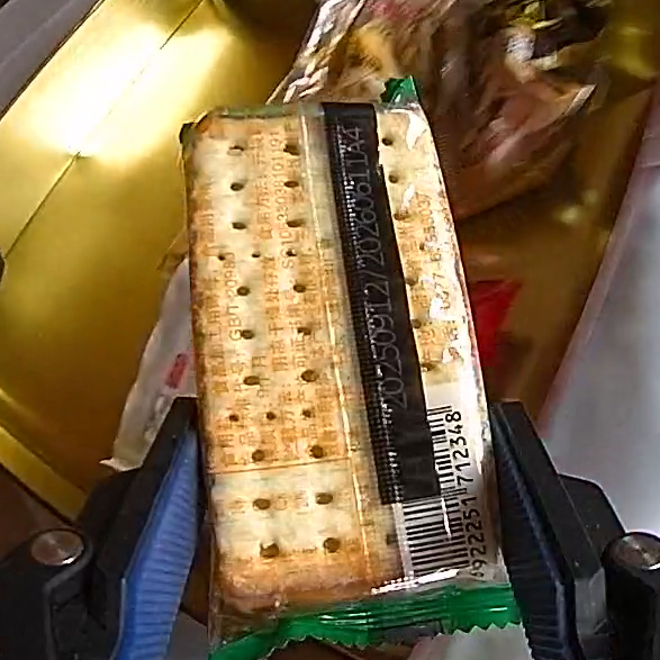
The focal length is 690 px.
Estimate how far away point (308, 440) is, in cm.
10.4
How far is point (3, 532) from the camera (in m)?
0.838
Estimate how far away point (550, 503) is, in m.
0.089
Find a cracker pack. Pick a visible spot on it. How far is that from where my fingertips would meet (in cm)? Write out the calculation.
Where the fingertips would meet: at (351, 425), depth ~ 12.9 cm
Cracker pack: at (341, 372), depth ~ 10.9 cm
Ahead = object depth - fingertip depth = 10.9 - 12.9 = -2.0 cm
Right of the fingertips ~ -0.2 cm
Down from the fingertips ~ -1.4 cm
Straight-line distance = sqrt(ahead**2 + right**2 + down**2) = sqrt((-2.0)**2 + (-0.2)**2 + (-1.4)**2) = 2.4 cm
